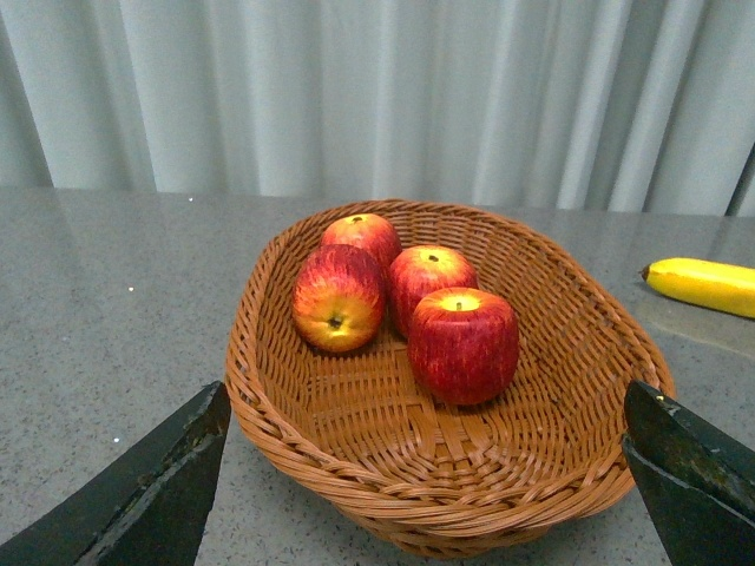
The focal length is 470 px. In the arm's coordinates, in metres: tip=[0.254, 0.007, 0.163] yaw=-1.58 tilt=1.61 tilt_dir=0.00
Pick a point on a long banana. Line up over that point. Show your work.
Long banana: pixel (716, 285)
Where the gripper would land: below the picture
Error right in the picture ≈ 0.301 m
Error up in the picture ≈ 0.295 m
Picture right, in the arm's axes = (cos(yaw), sin(yaw)) = (cos(-1.58), sin(-1.58)) = (-0.009, -1.000)
Picture up, in the arm's axes = (-sin(yaw), cos(yaw)) = (1.000, -0.009)
Move = error right × picture right + error up × picture up = 0.301 × (-0.009, -1.000) + 0.295 × (1.000, -0.009) = (0.292, -0.304) m
Goal = tip + move = (0.254, 0.007) + (0.292, -0.304) = (0.546, -0.297) m
Distance to move = √(0.292² + (-0.304)²) = 0.422 m
Lined up already (within 0.02 m)? 0.422 ≥ 0.02, so no
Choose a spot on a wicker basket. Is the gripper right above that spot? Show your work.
Wicker basket: pixel (470, 500)
Where the gripper would land: below the picture
Error right in the picture ≈ 0.028 m
Error up in the picture ≈ 0.035 m
Picture right, in the arm's axes = (cos(yaw), sin(yaw)) = (cos(-1.58), sin(-1.58)) = (-0.009, -1.000)
Picture up, in the arm's axes = (-sin(yaw), cos(yaw)) = (1.000, -0.009)
Move = error right × picture right + error up × picture up = 0.028 × (-0.009, -1.000) + 0.035 × (1.000, -0.009) = (0.035, -0.028) m
Goal = tip + move = (0.254, 0.007) + (0.035, -0.028) = (0.289, -0.021) m
Distance to move = √(0.035² + (-0.028)²) = 0.045 m
Lined up (within 0.02 m)? 0.045 ≥ 0.02, so no
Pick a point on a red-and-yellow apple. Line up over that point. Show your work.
Red-and-yellow apple: pixel (463, 350)
Where the gripper would land: below the picture
Error right in the picture ≈ 0.041 m
Error up in the picture ≈ 0.134 m
Picture right, in the arm's axes = (cos(yaw), sin(yaw)) = (cos(-1.58), sin(-1.58)) = (-0.009, -1.000)
Picture up, in the arm's axes = (-sin(yaw), cos(yaw)) = (1.000, -0.009)
Move = error right × picture right + error up × picture up = 0.041 × (-0.009, -1.000) + 0.134 × (1.000, -0.009) = (0.134, -0.042) m
Goal = tip + move = (0.254, 0.007) + (0.134, -0.042) = (0.388, -0.035) m
Distance to move = √(0.134² + (-0.042)²) = 0.140 m
Lined up already (within 0.02 m)? 0.140 ≥ 0.02, so no
